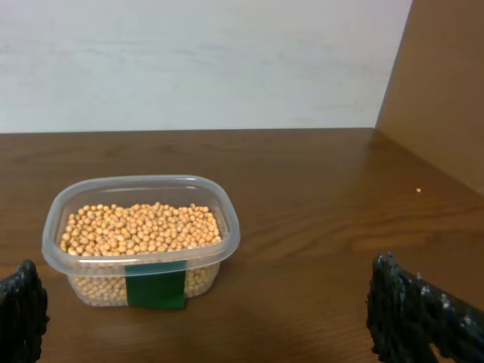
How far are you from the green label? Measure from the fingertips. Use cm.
17.9 centimeters

